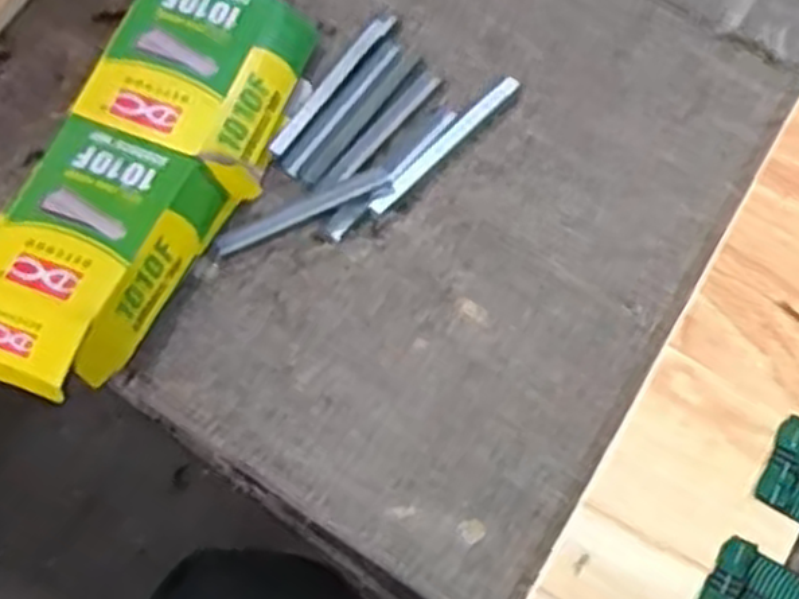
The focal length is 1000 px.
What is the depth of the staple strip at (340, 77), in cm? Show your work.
Edge pixels: (391, 14), (269, 153)
Physical span: about 10.4 cm
Span in the image = sqrt((391 - 269)^2 + (153 - 14)^2) = 185 px
Distance from the camera = focal length * physical span / span in the image = 1000 * 10.4 / 185 = 56.2 cm
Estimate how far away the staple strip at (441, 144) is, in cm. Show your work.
Edge pixels: (370, 213), (517, 79)
Physical span: about 11.1 cm
Span in the image = sqrt((517 - 370)^2 + (213 - 79)^2) = 199 px
Distance from the camera = focal length * physical span / span in the image = 1000 * 11.1 / 199 = 55.8 cm
